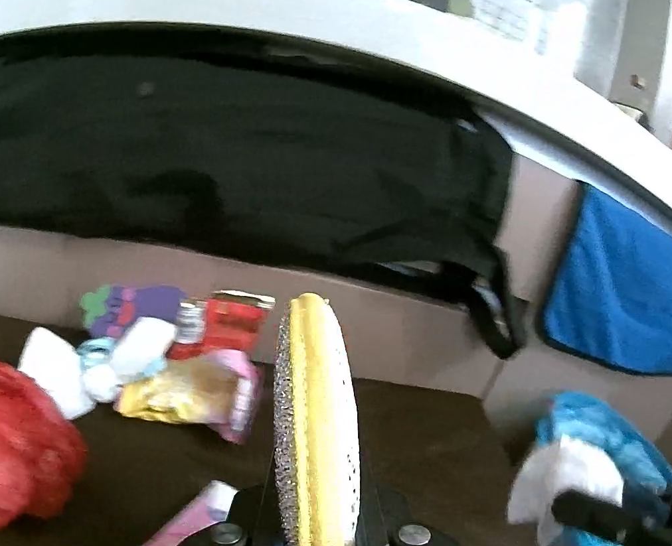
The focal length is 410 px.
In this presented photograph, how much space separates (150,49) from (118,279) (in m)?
0.205

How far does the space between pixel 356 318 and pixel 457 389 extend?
0.144 metres

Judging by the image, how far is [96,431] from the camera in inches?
9.44

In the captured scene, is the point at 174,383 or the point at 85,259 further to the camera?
the point at 85,259

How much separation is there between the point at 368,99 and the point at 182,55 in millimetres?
147

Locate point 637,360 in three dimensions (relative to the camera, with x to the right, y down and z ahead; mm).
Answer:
(381, 89, 402)

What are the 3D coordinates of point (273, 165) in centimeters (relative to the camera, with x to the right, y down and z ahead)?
(-4.6, -8.2, 30.0)

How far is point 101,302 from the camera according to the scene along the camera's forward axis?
31.2 centimetres

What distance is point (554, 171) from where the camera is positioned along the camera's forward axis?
32.8 cm

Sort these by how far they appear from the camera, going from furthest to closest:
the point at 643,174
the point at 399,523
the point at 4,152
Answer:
1. the point at 643,174
2. the point at 4,152
3. the point at 399,523

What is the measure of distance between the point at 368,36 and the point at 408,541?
29.6 centimetres

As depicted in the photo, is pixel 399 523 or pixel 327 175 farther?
pixel 327 175

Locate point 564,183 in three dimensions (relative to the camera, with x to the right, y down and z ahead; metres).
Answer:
(0.209, -0.091, 0.331)

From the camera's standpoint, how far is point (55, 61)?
0.249m

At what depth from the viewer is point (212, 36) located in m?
0.266

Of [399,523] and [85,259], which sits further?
[85,259]

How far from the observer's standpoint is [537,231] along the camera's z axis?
34.7cm

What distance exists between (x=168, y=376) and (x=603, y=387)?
0.499 m

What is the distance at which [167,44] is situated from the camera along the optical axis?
0.265 meters

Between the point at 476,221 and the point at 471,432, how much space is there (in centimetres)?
19.6

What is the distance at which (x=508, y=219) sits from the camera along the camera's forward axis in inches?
13.43

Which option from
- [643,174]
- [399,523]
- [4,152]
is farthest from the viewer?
[643,174]

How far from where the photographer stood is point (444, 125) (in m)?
0.308
